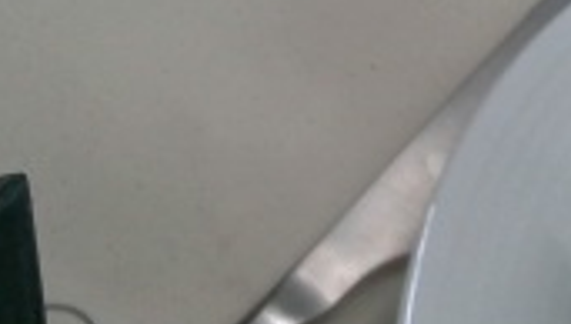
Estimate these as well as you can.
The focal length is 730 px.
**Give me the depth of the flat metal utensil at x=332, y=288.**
approx. 0.146 m

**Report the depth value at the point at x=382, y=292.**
approx. 0.144 m

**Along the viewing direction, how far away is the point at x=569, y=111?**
approx. 0.126 m

